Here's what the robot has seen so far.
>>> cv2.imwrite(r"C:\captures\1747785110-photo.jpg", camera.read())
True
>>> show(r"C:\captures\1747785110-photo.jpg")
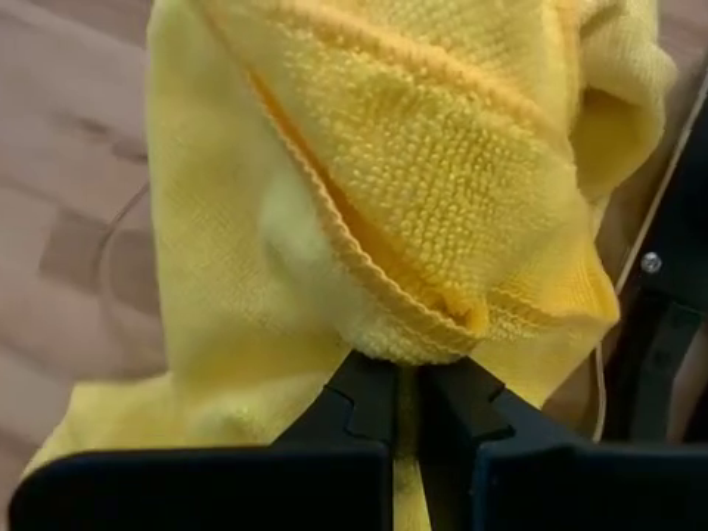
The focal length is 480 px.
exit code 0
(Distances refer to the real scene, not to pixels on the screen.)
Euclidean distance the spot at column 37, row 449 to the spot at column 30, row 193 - 5.6 inches
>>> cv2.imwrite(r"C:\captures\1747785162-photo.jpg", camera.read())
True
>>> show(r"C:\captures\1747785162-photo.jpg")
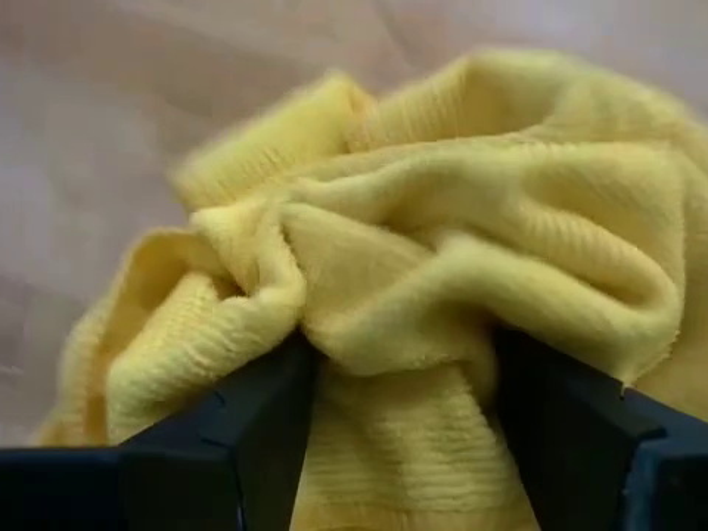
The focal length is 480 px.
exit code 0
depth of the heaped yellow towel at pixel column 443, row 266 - 3.4 inches
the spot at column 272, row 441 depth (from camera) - 2.8 inches
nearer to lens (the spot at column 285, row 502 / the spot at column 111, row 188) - The spot at column 285, row 502
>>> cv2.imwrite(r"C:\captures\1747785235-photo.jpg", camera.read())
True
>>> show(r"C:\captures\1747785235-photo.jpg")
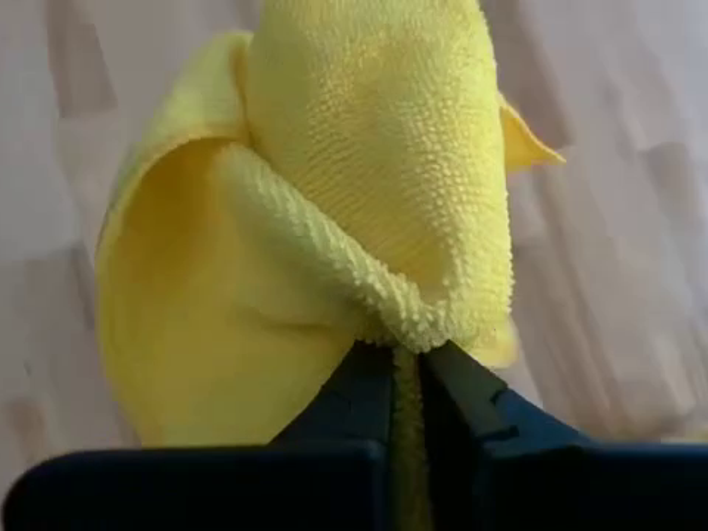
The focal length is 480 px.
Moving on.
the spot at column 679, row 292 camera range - 12.4 inches
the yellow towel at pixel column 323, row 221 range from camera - 4.0 inches
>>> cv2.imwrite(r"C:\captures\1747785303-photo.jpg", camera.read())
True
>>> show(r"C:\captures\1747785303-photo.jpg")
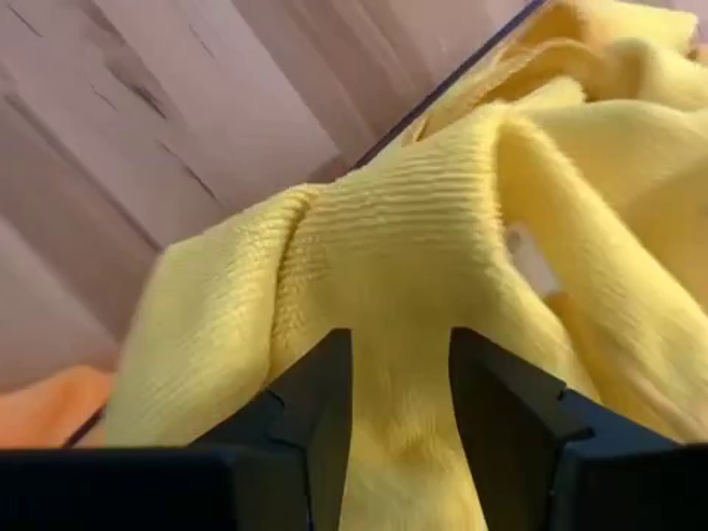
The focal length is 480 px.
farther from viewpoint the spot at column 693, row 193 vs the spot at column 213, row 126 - The spot at column 213, row 126
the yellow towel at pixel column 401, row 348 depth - 4.4 inches
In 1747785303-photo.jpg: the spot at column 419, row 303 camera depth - 4.2 inches
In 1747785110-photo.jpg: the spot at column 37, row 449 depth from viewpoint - 10.6 inches
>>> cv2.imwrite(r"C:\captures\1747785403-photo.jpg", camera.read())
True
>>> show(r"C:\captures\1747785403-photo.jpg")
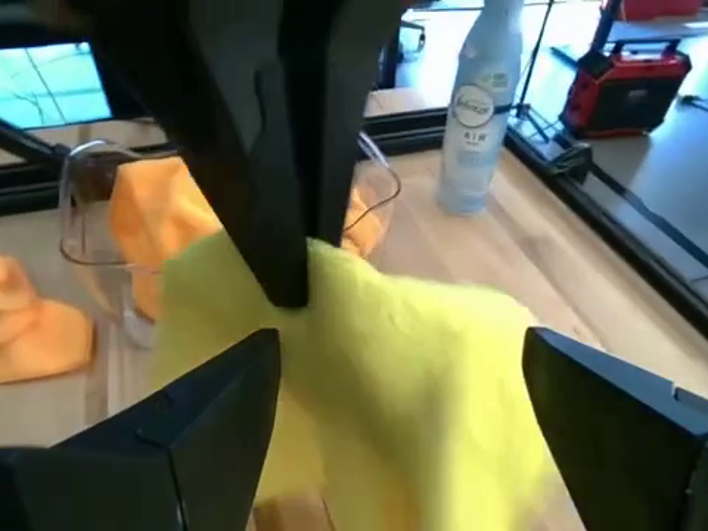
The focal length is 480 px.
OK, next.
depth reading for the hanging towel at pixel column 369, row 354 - 4.2 inches
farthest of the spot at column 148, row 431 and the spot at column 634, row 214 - The spot at column 634, row 214
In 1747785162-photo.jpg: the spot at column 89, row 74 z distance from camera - 7.4 inches
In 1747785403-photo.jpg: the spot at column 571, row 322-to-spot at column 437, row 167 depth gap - 7.1 inches
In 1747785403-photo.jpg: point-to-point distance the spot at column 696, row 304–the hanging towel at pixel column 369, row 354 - 17.8 inches
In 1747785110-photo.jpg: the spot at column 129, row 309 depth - 10.3 inches
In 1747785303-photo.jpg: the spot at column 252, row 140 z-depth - 8.2 inches
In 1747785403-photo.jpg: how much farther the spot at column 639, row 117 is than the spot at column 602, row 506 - 94.7 inches
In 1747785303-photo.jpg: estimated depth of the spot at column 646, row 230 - 4.6 inches
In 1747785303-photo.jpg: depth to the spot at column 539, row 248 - 4.3 inches
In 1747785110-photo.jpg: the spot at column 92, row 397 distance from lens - 8.7 inches
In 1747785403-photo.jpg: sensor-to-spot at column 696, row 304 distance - 17.1 inches
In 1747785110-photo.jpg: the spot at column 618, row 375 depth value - 9.6 inches
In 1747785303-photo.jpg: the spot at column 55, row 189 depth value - 8.0 inches
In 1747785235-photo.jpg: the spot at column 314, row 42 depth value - 4.3 inches
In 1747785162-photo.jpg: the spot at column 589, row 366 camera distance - 3.2 inches
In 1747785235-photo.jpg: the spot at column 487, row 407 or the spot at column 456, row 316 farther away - The spot at column 456, row 316
